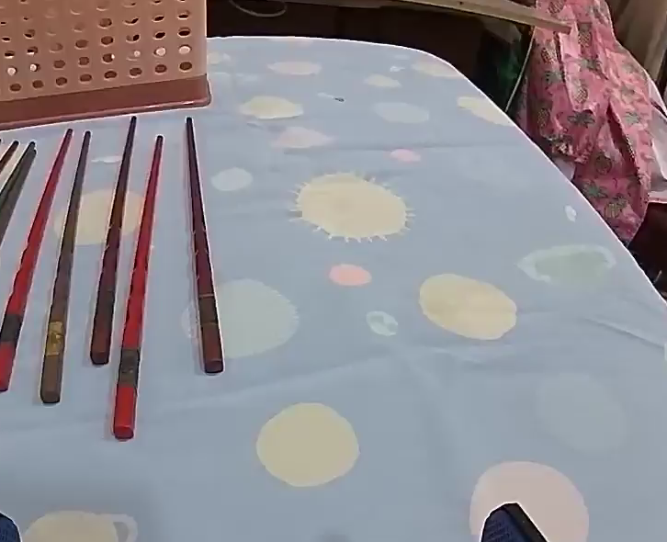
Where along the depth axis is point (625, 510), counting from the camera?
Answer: 18.2 centimetres
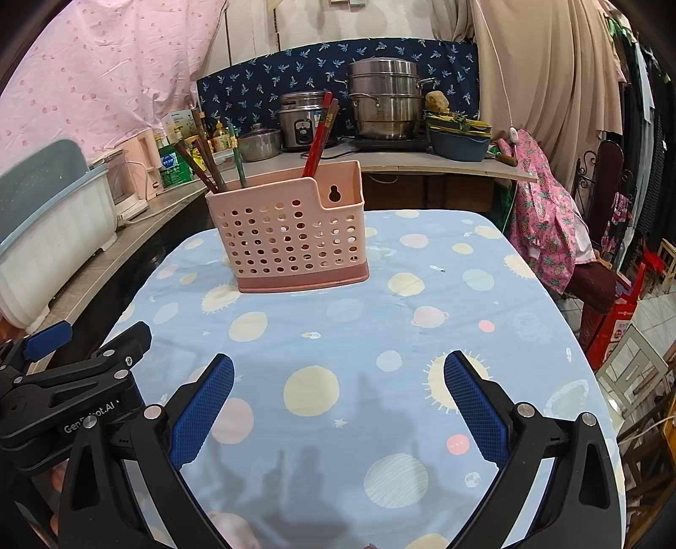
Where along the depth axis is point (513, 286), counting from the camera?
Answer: 29.9 centimetres
